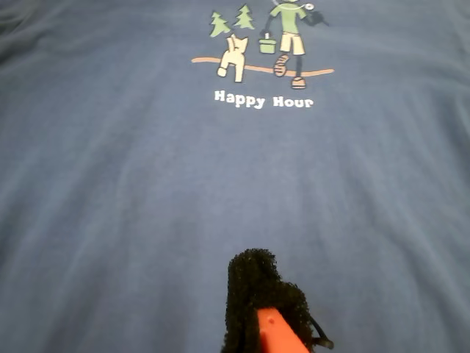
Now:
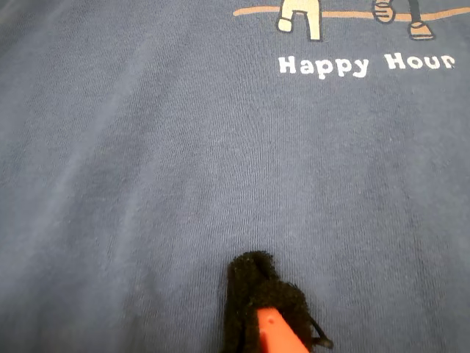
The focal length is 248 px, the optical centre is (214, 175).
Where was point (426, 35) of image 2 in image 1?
[301, 86]
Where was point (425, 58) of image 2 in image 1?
[296, 100]
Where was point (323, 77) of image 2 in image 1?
[238, 106]
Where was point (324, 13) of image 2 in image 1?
[246, 66]
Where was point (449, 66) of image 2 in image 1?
[308, 106]
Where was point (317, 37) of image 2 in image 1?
[239, 80]
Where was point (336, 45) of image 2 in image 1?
[249, 87]
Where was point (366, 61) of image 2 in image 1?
[263, 99]
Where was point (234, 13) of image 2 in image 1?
[192, 60]
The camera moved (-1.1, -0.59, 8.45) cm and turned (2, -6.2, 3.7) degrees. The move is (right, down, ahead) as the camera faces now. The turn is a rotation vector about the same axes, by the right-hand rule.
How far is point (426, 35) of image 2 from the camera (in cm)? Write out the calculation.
Same point in image 1: (301, 86)
Lens distortion: small
Corrected for the turn = (301, 86) rotated by (-2, 6.2, -3.7) degrees = (325, 86)
Disparity in x = 325 - 426 = -101 px
Pixels from centre = 325 - 214 = 111 px
Depth = (focal length · move right - pixels from centre · move ahead) / disparity = (248 · (-1.1) - 111 · 8.45) / (-101) = (-272.8 - 937.95) / (-101) = -1210.75 / (-101) = 12.0 cm
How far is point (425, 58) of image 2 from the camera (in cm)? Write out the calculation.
Same point in image 1: (296, 100)
Lens distortion: small
Corrected for the turn = (296, 100) rotated by (-2, 6.2, -3.7) degrees = (321, 100)
Disparity in x = 321 - 425 = -104 px
Pixels from centre = 321 - 214 = 107 px
Depth = (focal length · move right - pixels from centre · move ahead) / disparity = (248 · (-1.1) - 107 · 8.45) / (-104) = (-272.8 - 904.15) / (-104) = -1176.95 / (-104) = 11.3 cm
